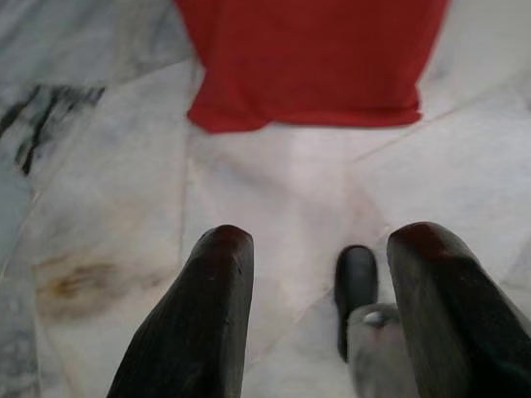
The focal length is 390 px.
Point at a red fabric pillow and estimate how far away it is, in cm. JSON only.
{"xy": [292, 53], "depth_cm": 47.2}
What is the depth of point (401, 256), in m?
0.10
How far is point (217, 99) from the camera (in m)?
0.55
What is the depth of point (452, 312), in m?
0.07
